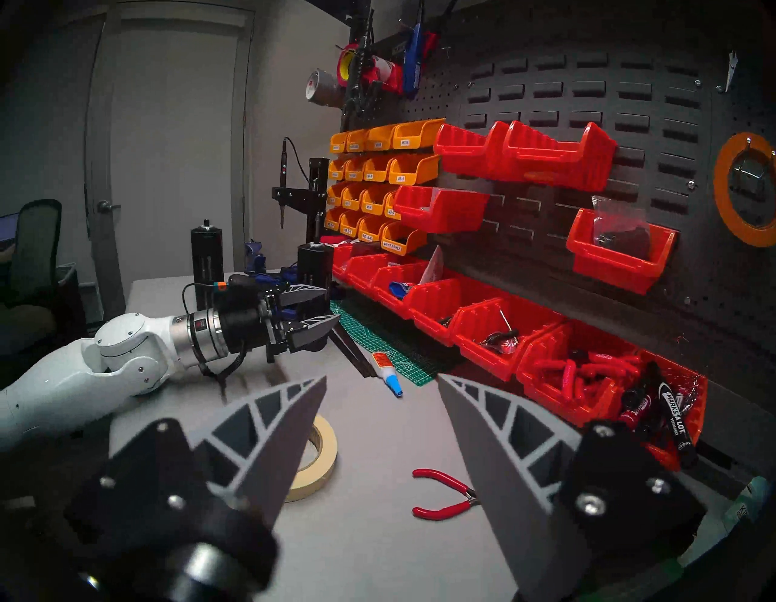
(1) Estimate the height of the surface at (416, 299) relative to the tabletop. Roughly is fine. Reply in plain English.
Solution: The surface at (416, 299) is 13 centimetres above the tabletop.
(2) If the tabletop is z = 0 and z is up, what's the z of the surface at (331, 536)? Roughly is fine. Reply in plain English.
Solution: Measured up from the tabletop, the surface at (331, 536) is at 0 centimetres.
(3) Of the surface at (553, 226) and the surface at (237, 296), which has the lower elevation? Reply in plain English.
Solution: The one that's lower is the surface at (237, 296).
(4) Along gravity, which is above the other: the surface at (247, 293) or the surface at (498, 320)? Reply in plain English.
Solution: Of the surface at (247, 293) and the surface at (498, 320), the surface at (247, 293) is higher.
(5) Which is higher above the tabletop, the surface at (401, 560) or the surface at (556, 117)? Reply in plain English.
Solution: The one that's higher is the surface at (556, 117).
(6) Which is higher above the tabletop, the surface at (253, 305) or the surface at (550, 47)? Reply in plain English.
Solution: The one that's higher is the surface at (550, 47).
